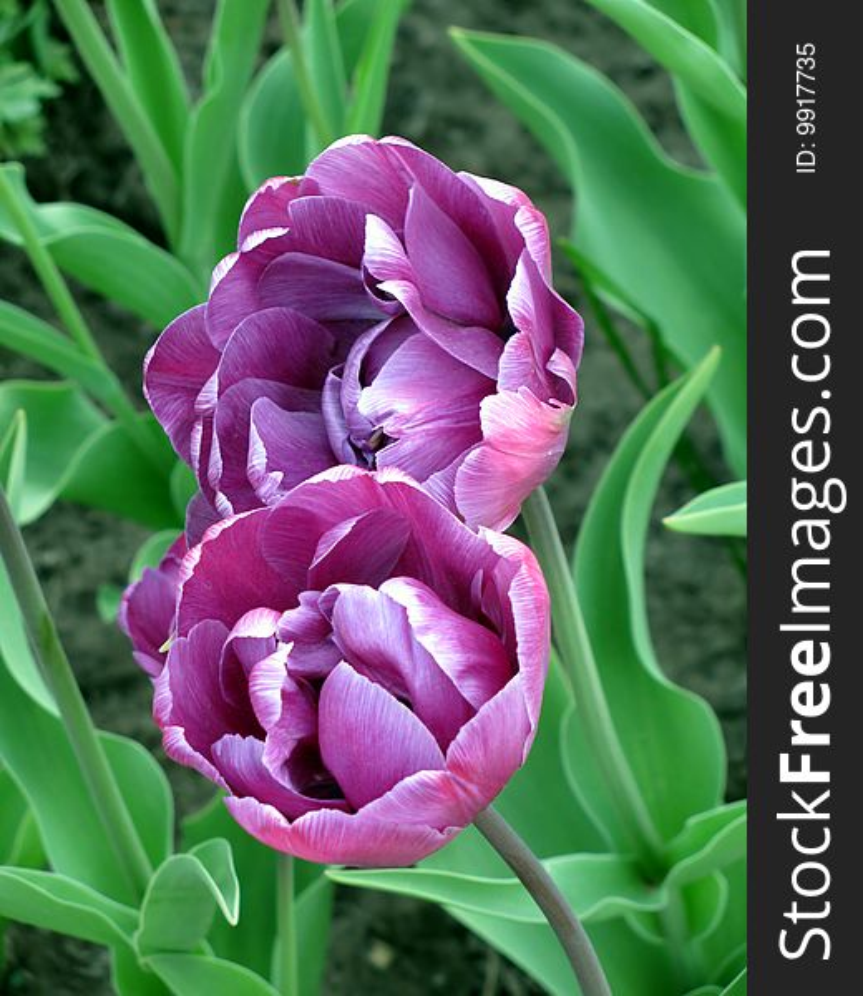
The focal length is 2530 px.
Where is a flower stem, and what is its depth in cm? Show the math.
Location: (589, 684)
Endpoints: (530, 498), (649, 873)
Apparent size = √((649 - 530)² + (873 - 498)²) = 393 px
Real size ≈ 8.5 cm
Depth = focal length · real size / apparent size = 2530 · 8.5 / 393 = 54.7 cm
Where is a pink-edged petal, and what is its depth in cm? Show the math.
Location: (339, 835)
Endpoints: (234, 819), (438, 849)
Apparent size = √((438 - 234)² + (849 - 819)²) = 206 px
Real size ≈ 3.3 cm
Depth = focal length · real size / apparent size = 2530 · 3.3 / 206 = 40.5 cm
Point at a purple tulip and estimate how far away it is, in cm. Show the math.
Location: (377, 339)
Endpoints: (145, 379), (566, 306)
Apparent size = √((566 - 145)² + (379 - 306)²) = 427 px
Real size ≈ 7.5 cm
Depth = focal length · real size / apparent size = 2530 · 7.5 / 427 = 44.4 cm
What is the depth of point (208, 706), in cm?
42.6
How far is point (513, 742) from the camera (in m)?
0.412
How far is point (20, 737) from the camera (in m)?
0.629
